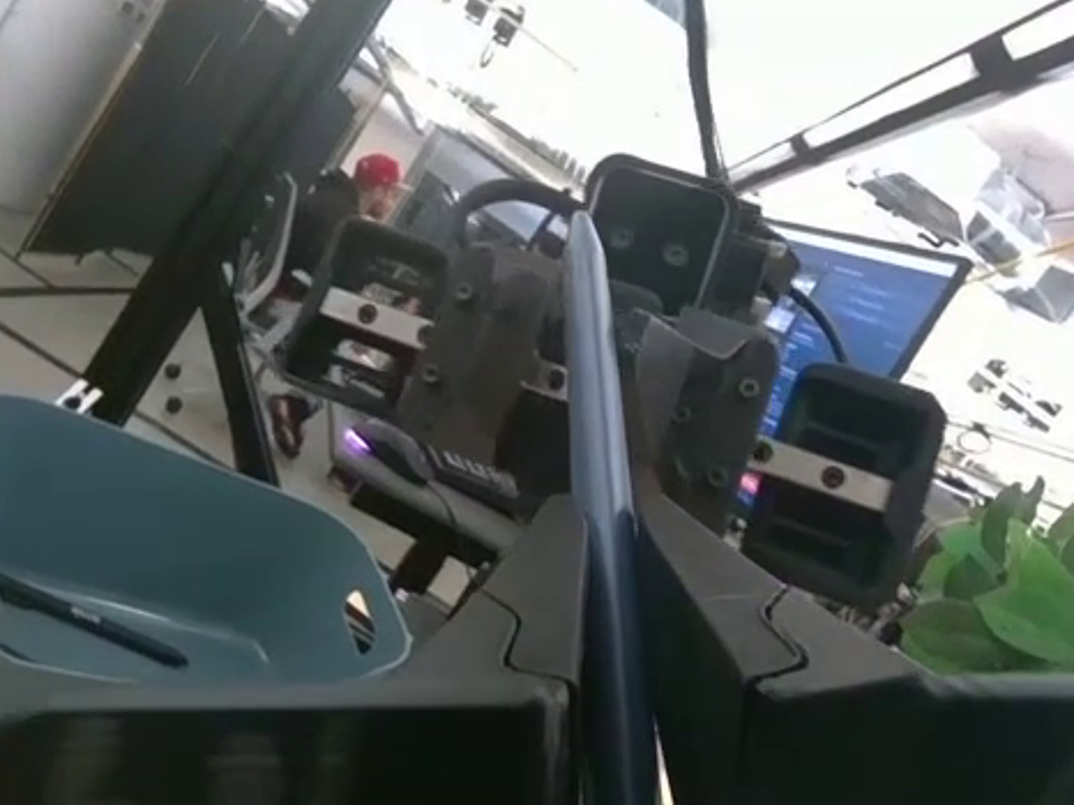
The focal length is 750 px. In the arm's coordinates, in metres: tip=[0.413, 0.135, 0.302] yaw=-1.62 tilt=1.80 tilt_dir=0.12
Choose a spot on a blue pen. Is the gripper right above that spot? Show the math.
Blue pen: pixel (591, 474)
Spot straight below the gripper: (606, 521)
Offset right in the image ≈ -0.006 m
Offset up in the image ≈ -0.002 m
Image right, in the arm's axes = (cos(yaw), sin(yaw)) = (cos(-1.62), sin(-1.62)) = (-0.049, -0.999)
Image up, in the arm's axes = (-sin(yaw), cos(yaw)) = (0.999, -0.049)
Move = offset right * image right + offset up * image up = -0.006 * (-0.049, -0.999) + (-0.002) * (0.999, -0.049) = (-0.002, 0.006) m
Target = tip + move = (0.413, 0.135) + (-0.002, 0.006) = (0.411, 0.141) m
Distance to move = sqrt((-0.002)^2 + 0.006^2) = 0.006 m
Lined up (within 0.02 m)? 0.006 < 0.02, so yes
